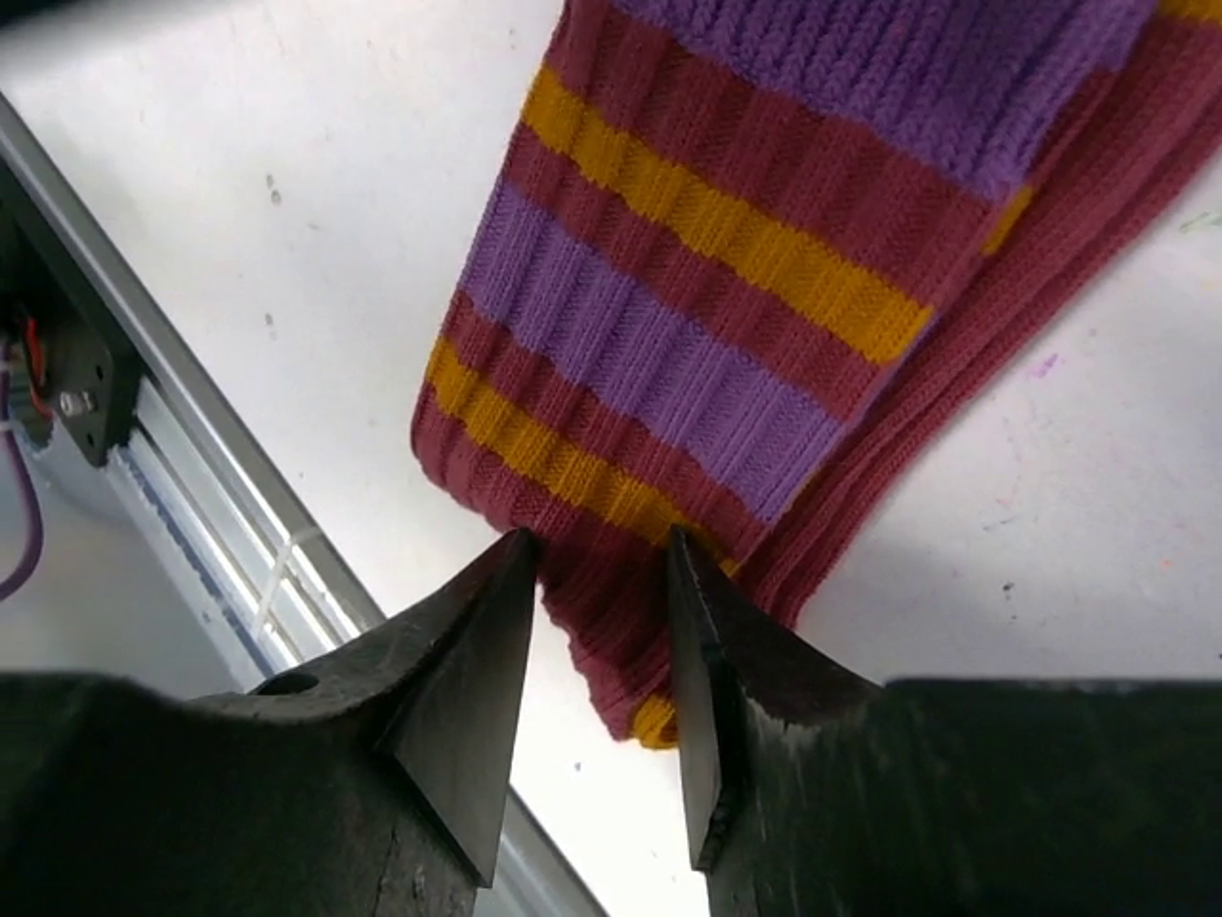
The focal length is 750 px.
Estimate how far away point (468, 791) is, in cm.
9.4
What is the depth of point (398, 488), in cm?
22.0
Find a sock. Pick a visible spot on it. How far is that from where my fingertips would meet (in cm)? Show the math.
Where the fingertips would meet: at (599, 548), depth ≈ 14.9 cm
Sock: at (753, 195), depth ≈ 11.1 cm
Ahead = object depth - fingertip depth = 11.1 - 14.9 = -3.8 cm
Right of the fingertips ≈ 2.4 cm
Down from the fingertips ≈ -5.7 cm
Total distance = √(ahead² + right² + down²) = √((-3.8)² + 2.4² + (-5.7)²) = 7.3 cm
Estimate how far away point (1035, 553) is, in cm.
12.3
